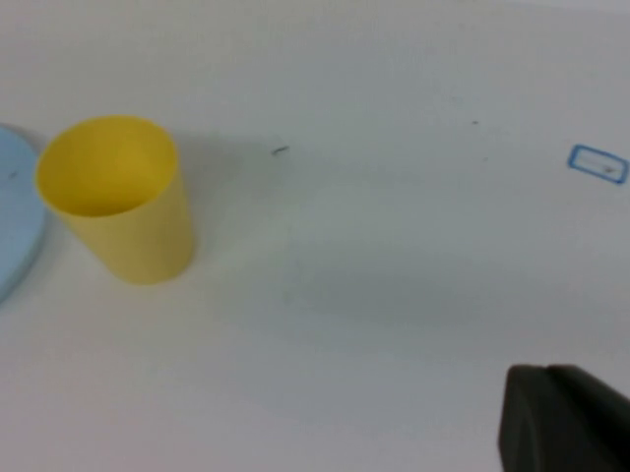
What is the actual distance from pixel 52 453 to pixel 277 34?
36.5 cm

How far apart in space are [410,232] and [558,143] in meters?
0.14

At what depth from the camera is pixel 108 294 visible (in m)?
0.38

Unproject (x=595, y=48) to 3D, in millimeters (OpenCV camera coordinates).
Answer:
(235, -159, 489)

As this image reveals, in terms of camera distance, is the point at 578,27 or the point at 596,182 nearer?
the point at 596,182

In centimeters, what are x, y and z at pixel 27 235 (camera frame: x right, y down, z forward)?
(-18.4, -0.5, 39.5)

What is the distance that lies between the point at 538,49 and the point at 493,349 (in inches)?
10.77

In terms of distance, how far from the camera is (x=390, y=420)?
0.33 metres

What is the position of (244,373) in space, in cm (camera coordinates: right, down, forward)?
(-3.7, 7.7, 34.9)

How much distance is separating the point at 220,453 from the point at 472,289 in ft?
0.59

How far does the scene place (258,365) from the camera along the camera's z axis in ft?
1.15

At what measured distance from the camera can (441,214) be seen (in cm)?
40.5

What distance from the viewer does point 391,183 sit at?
42.2 cm

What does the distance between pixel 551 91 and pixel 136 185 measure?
320 mm

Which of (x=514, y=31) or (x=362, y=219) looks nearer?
(x=362, y=219)

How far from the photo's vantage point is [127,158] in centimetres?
36.2

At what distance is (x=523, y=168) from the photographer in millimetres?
425

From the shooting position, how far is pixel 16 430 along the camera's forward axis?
33.5cm

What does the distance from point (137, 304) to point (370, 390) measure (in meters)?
0.15

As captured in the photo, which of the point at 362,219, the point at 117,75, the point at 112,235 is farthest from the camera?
the point at 117,75

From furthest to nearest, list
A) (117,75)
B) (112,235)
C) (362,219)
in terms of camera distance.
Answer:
(117,75) → (362,219) → (112,235)

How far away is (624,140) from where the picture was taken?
1.430 feet
